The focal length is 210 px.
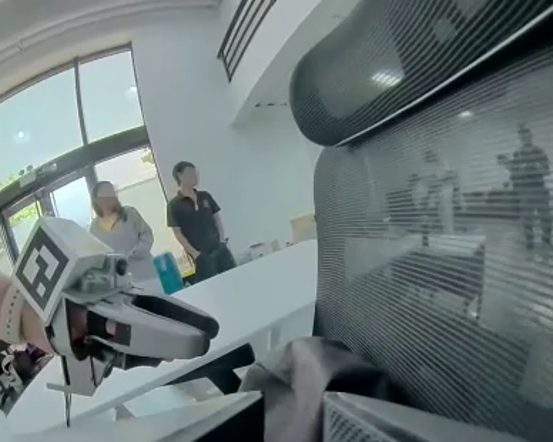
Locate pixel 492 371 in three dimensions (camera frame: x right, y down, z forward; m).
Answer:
(0.174, 0.107, 0.093)

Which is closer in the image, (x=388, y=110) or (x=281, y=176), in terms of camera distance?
(x=388, y=110)

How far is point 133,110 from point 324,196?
3794 mm

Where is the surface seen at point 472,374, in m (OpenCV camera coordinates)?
(0.168, 0.118, 0.107)

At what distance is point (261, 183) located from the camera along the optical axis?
3.439m

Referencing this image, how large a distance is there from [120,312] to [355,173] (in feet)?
0.982

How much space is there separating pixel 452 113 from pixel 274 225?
10.999ft

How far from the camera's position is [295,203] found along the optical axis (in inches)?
143.85

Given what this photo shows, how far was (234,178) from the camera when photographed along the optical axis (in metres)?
3.291

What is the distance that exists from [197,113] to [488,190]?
361.5 cm

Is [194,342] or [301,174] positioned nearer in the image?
[194,342]

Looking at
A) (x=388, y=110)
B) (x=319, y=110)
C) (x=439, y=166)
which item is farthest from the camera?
(x=319, y=110)

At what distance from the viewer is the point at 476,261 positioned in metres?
0.126

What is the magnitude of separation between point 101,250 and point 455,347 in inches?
13.80

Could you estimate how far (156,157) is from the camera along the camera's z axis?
9.702ft

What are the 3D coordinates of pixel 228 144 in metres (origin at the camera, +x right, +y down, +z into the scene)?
(-0.703, -1.141, 3.269)

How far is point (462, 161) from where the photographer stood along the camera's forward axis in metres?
0.134

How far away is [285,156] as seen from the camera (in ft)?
11.847

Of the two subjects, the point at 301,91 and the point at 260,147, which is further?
the point at 260,147

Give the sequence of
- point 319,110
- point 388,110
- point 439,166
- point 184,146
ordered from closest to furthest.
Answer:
point 439,166
point 388,110
point 319,110
point 184,146

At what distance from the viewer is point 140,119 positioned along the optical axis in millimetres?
3000

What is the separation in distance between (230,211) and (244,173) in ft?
2.030

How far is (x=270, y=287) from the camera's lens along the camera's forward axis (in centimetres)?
54.3
